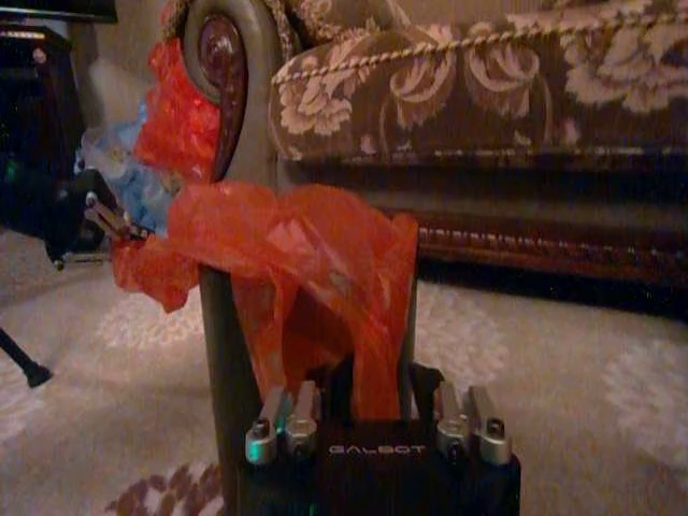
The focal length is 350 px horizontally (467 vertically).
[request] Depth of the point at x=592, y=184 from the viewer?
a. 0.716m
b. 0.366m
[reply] a.
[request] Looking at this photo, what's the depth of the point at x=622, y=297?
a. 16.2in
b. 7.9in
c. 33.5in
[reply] c.
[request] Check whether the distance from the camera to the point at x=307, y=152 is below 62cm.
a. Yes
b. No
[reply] b.
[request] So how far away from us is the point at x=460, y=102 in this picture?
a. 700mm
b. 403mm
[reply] a.
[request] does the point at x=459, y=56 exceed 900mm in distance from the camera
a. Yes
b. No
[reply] b.
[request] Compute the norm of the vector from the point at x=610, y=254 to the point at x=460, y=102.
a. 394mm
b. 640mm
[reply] a.
